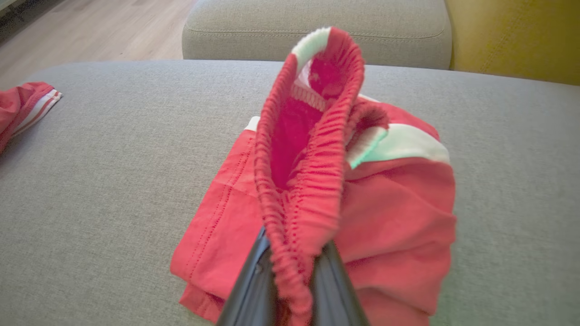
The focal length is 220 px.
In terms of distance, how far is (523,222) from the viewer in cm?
14.5

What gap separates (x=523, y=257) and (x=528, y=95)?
17.6cm

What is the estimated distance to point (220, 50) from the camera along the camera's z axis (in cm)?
44.8

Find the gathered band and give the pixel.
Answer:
(312,149)

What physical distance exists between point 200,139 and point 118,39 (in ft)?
4.70

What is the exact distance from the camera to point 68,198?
0.19 meters

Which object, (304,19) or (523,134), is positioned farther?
(304,19)

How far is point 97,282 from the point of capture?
155mm

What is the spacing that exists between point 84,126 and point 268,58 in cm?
32.1

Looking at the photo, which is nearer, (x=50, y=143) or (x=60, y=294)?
(x=60, y=294)

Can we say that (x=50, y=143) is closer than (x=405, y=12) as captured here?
Yes

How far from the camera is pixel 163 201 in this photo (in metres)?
0.18

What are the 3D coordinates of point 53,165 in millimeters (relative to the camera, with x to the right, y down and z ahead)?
(-241, -17, 217)

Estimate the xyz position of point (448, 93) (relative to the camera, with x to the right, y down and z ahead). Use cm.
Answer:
(15.5, -8.6, 21.5)

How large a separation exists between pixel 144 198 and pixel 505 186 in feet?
0.92

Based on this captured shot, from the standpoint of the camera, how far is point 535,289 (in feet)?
0.41

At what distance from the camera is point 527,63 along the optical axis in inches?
12.57

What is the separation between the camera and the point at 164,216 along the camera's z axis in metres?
0.17
